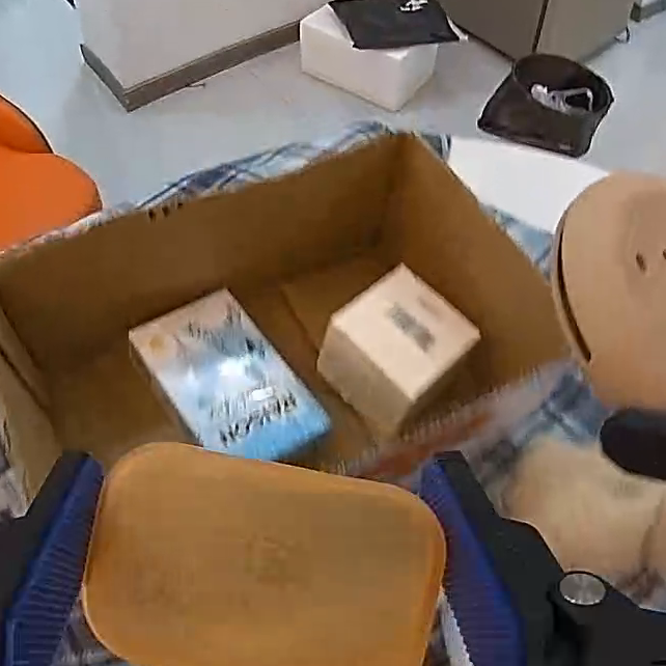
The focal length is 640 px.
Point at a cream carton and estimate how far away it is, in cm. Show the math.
Position in the image: (397, 343)
Edge pixels: (343, 400), (436, 293)
Apparent size = sqrt((436 - 343)**2 + (400 - 293)**2) = 142 px
Physical size ~ 6.5 cm
Depth = focal length * physical size / apparent size = 640 * 6.5 / 142 = 29.3 cm
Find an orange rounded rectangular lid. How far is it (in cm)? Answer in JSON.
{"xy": [262, 572], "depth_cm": 9.8}
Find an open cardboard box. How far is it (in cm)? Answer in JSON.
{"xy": [96, 312], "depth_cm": 28.9}
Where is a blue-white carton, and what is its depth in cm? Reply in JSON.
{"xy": [226, 380], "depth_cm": 28.2}
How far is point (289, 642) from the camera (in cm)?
9.3
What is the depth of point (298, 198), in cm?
28.9
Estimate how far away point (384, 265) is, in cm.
34.7
